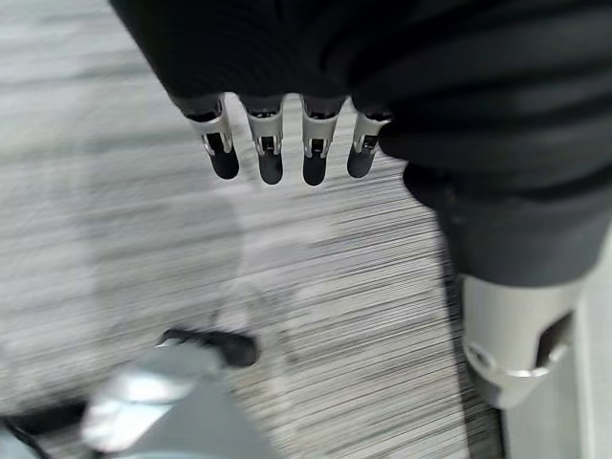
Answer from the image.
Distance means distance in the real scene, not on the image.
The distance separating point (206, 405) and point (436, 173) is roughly 0.26 m.
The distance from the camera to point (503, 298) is 0.08 m.
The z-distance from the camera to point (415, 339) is 0.63 m.
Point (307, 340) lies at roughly 0.58 m from the camera.
